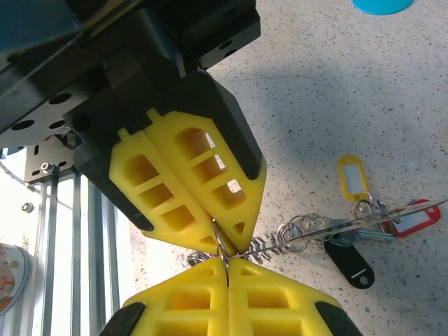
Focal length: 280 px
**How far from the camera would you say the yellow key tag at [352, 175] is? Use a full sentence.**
From the viewpoint of this photo, the yellow key tag at [352, 175] is 10.2 inches away.

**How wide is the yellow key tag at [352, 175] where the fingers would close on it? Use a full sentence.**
A gripper closing on the yellow key tag at [352, 175] needs an opening of about 0.9 inches.

